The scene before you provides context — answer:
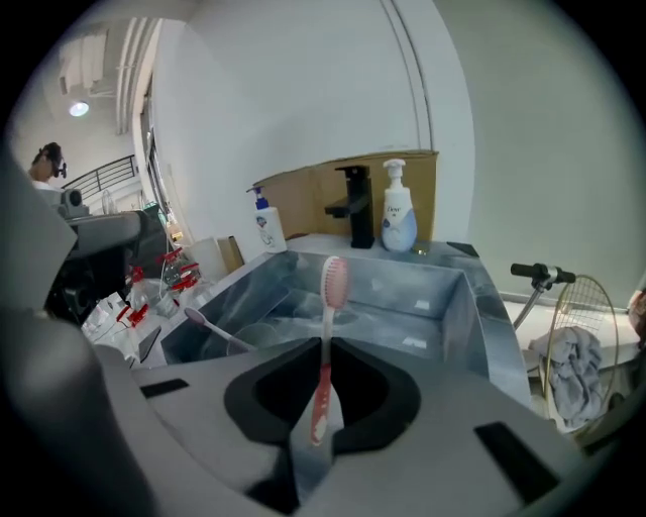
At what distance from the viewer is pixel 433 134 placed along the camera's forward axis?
231mm

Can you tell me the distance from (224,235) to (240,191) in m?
0.410

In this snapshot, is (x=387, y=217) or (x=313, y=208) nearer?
(x=387, y=217)

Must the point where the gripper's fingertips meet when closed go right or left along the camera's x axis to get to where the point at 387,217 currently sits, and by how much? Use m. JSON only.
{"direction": "right", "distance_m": 0.119}

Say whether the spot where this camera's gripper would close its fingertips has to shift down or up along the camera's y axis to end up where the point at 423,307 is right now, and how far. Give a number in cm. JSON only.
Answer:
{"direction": "down", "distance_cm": 4.2}

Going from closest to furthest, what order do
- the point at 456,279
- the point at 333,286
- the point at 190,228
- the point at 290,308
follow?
the point at 333,286, the point at 456,279, the point at 290,308, the point at 190,228

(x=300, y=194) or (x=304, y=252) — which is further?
(x=300, y=194)

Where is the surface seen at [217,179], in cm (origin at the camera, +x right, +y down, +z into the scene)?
(-57.9, -43.9, 65.6)

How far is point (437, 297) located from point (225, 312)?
16.73 inches

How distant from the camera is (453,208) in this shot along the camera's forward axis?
279mm

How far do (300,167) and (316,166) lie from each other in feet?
0.224

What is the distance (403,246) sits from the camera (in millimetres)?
271

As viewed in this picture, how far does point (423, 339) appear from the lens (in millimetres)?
243

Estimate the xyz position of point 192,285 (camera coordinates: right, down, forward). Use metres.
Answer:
(-0.642, 0.115, 0.590)

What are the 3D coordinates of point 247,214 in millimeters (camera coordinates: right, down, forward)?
(-371, -222, 662)

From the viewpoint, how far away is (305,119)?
1.144 feet

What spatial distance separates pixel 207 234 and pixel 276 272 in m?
1.059

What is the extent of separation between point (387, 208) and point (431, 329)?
0.833ft

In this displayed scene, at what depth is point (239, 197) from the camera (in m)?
0.633

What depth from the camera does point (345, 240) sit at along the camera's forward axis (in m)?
0.386

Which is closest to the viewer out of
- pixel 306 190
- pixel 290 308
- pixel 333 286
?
pixel 333 286

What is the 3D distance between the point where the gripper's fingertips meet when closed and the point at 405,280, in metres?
0.227

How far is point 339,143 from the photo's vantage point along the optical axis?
0.349 metres

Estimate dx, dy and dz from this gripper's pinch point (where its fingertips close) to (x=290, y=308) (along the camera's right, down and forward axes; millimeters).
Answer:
(-88, 73, 283)

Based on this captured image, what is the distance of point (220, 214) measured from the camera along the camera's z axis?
789 mm

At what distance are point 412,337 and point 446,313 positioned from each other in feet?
0.282

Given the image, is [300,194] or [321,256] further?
[300,194]
